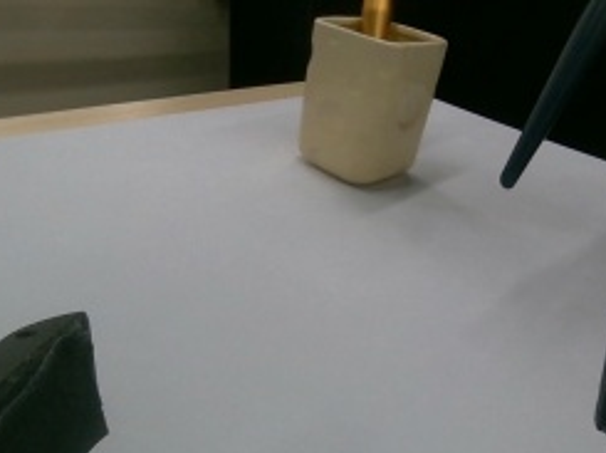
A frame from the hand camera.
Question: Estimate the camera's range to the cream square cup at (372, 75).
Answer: Close to 14.7 inches.

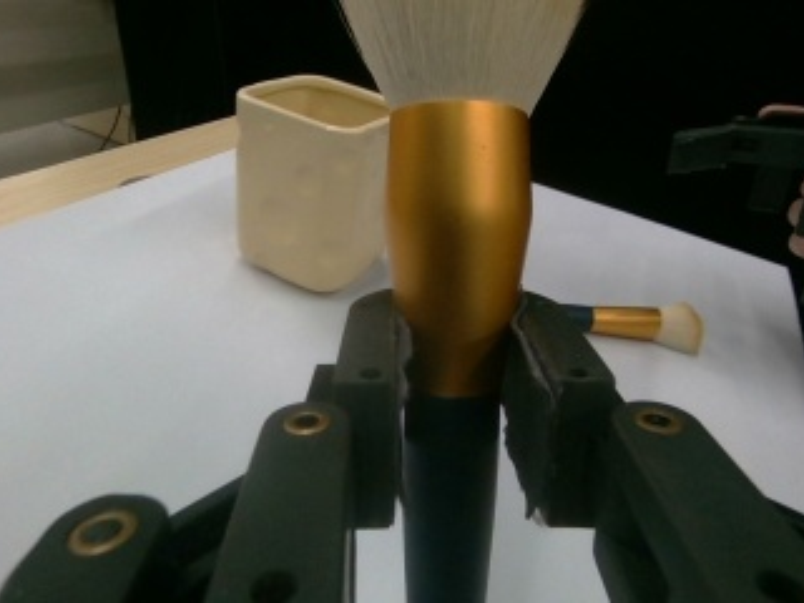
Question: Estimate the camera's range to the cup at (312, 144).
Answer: Close to 11.2 inches.

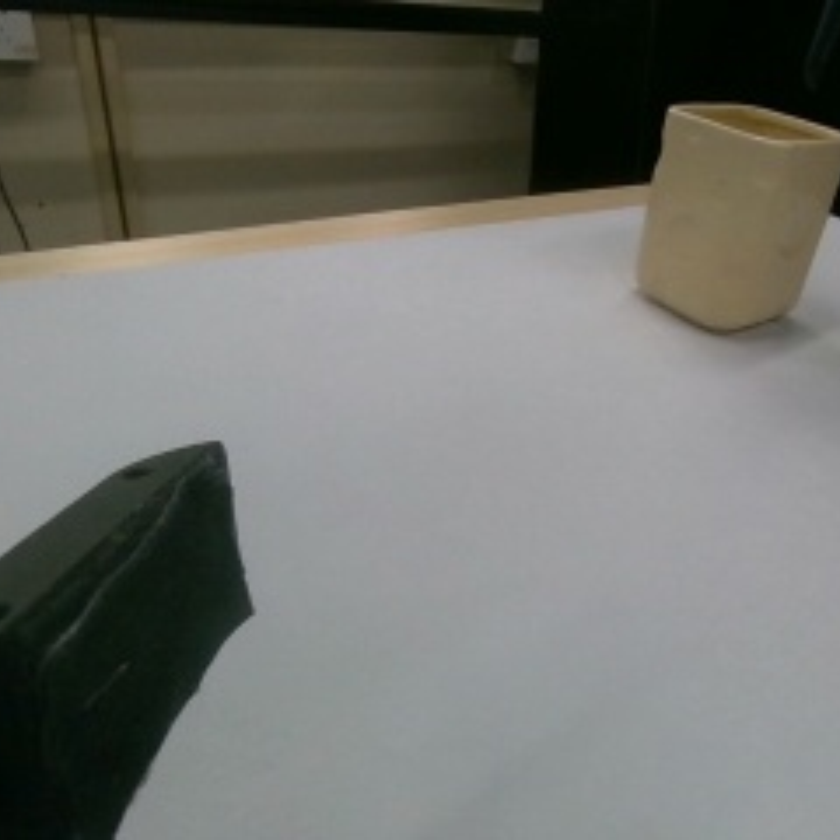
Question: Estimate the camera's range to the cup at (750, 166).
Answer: Close to 15.0 inches.

